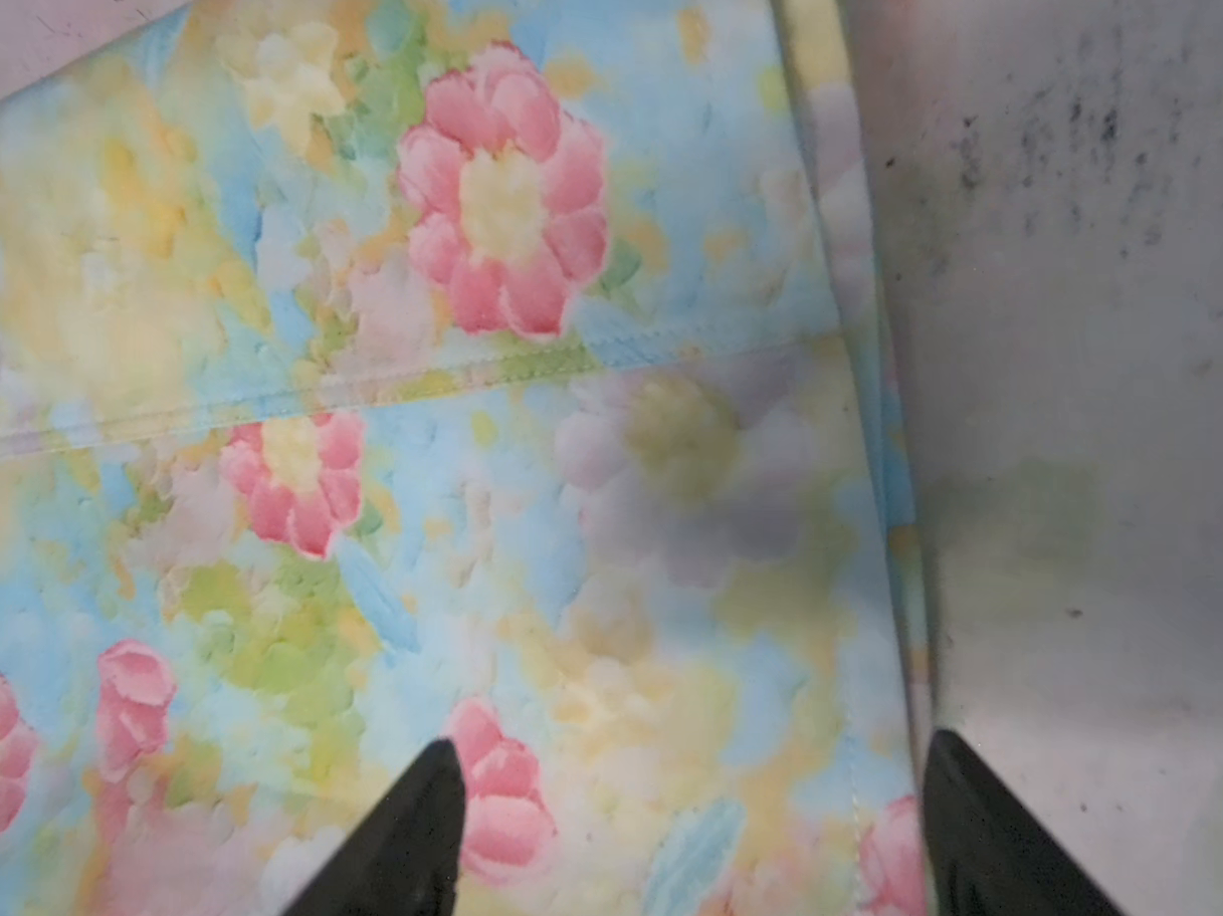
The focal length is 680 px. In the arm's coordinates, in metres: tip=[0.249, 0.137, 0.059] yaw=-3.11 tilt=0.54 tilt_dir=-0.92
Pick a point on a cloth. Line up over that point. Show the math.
Cloth: pixel (322, 403)
Where the gripper would land: (740, 656)
Gap right in the image ≈ -0.092 m
Gap up in the image ≈ 0.044 m
Image right, in the arm's axes = (cos(yaw), sin(yaw)) = (cos(-3.11), sin(-3.11)) = (-1.000, -0.032)
Image up, in the arm's axes = (-sin(yaw), cos(yaw)) = (0.032, -1.000)
Move = gap right × image right + gap up × image up = -0.092 × (-1.000, -0.032) + 0.044 × (0.032, -1.000) = (0.093, -0.041) m
Target = tip + move = (0.249, 0.137) + (0.093, -0.041) = (0.342, 0.096) m
Distance to move = √(0.093² + (-0.041)²) = 0.102 m
Lined up before moving (within 0.02 m)? 0.102 ≥ 0.02, so no
